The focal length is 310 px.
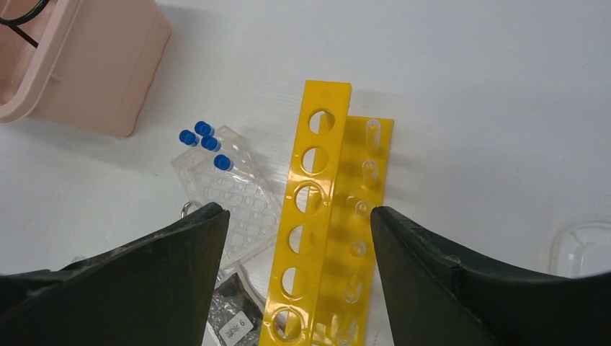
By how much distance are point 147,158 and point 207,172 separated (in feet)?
0.291

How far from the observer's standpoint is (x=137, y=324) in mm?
70

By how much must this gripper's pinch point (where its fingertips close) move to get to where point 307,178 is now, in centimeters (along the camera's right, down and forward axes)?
(0.6, -1.3, 9.5)

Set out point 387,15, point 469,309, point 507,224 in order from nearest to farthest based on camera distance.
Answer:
point 469,309
point 507,224
point 387,15

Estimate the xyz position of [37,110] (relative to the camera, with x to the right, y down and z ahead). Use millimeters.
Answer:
(-231, -53, 268)

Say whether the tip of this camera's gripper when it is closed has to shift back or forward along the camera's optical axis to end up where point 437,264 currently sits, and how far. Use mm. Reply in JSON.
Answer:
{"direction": "back", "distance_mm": 72}

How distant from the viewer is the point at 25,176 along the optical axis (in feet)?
1.398

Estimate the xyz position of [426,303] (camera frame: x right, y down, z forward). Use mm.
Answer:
(34, 36, 84)

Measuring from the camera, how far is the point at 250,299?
12.76 inches

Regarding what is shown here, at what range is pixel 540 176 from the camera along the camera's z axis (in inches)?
11.42

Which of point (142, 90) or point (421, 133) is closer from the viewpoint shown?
point (421, 133)

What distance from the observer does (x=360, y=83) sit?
34.6cm

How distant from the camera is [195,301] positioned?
10.7cm

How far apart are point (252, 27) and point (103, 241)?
325mm

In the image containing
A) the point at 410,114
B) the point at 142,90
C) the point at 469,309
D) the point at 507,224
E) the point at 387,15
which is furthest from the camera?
the point at 142,90

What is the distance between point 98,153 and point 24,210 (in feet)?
0.431

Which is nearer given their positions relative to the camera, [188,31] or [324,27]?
[324,27]

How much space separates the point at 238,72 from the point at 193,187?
0.151m

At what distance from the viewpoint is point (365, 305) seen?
29.4cm

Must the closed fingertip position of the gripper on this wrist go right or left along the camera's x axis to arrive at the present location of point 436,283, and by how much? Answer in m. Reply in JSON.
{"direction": "right", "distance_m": 0.036}

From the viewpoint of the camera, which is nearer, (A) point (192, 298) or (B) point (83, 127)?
(A) point (192, 298)

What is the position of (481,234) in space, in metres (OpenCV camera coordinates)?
(0.169, 0.059, 0.291)

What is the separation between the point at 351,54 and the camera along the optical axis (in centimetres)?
35.5

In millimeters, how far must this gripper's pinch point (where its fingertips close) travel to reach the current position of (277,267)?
106

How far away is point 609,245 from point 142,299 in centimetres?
35.5

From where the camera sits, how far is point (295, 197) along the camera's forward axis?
9.65 inches

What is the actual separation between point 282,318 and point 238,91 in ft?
0.860
